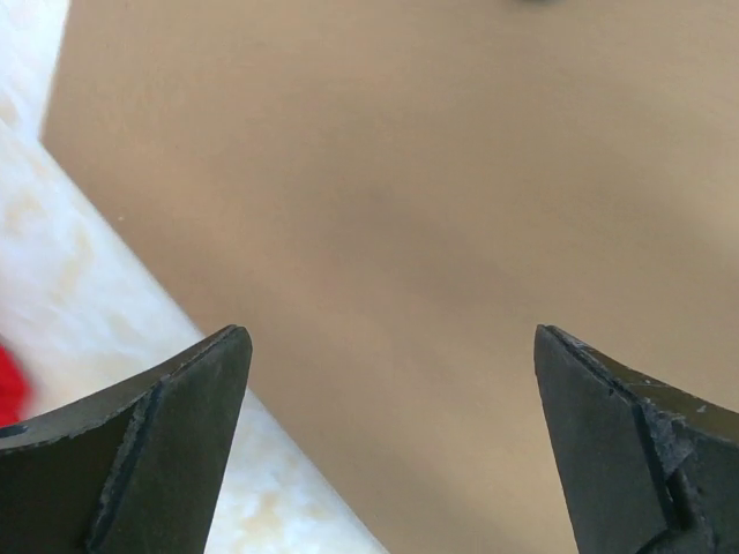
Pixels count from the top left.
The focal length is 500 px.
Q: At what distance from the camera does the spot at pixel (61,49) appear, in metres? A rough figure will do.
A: 0.32 m.
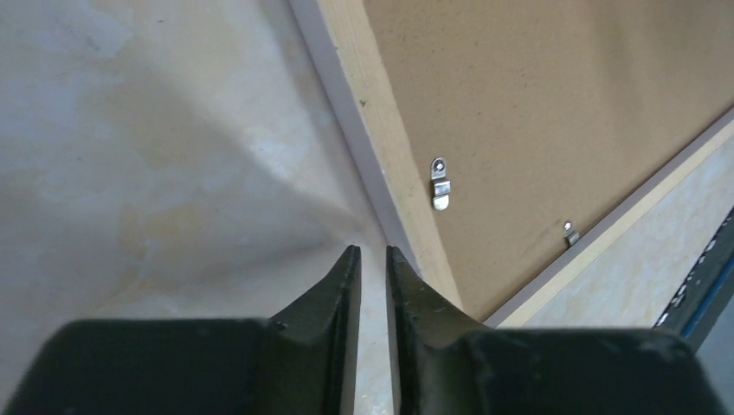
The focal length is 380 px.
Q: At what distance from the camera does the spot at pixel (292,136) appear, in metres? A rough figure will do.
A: 0.14 m.
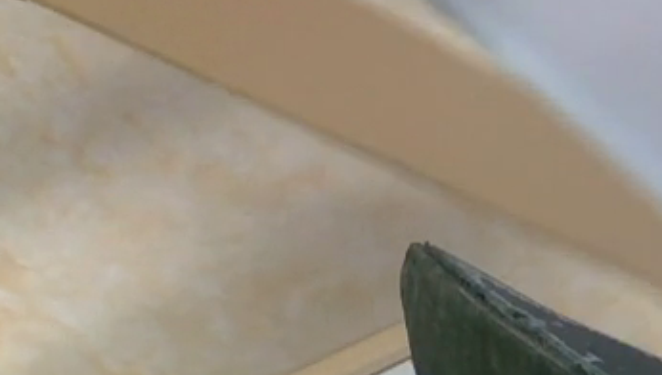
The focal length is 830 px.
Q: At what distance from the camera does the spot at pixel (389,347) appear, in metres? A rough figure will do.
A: 0.58 m.
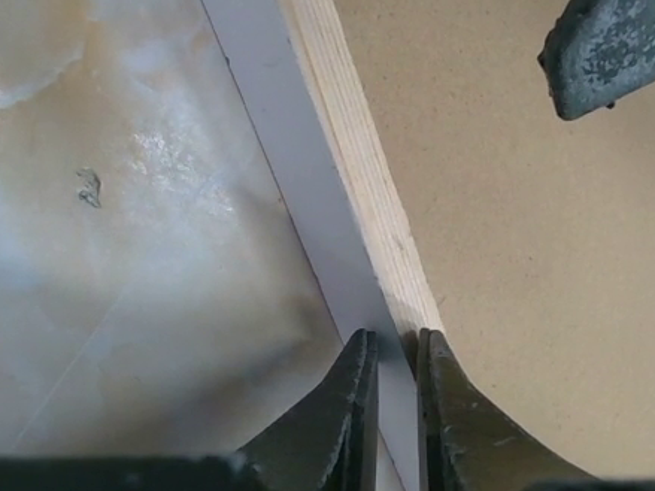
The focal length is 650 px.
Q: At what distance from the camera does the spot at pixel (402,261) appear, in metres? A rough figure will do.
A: 0.14 m.
